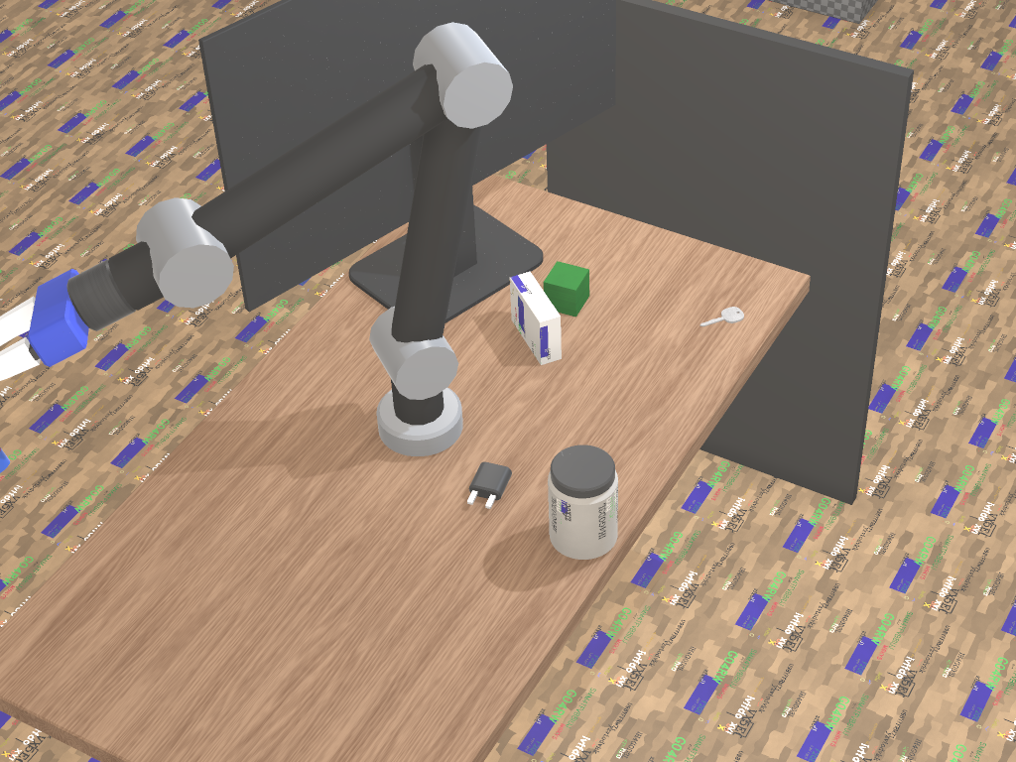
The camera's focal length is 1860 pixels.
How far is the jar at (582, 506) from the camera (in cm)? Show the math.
True size ≈ 12.9 cm
Endpoints: (582, 444), (582, 559)
Size in pixels = 559 - 444 = 115 px
Depth = focal length * true size / size in pixels = 1860 * 12.9 / 115 = 208.6 cm
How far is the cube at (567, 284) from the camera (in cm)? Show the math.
True size ≈ 6.2 cm
Endpoints: (560, 312), (572, 265)
Size in pixels = sqrt((572 - 560)^2 + (312 - 265)^2) = 49 px
Depth = focal length * true size / size in pixels = 1860 * 6.2 / 49 = 235.3 cm
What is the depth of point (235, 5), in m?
4.268
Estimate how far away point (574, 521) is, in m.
2.020
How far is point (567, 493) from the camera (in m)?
2.000
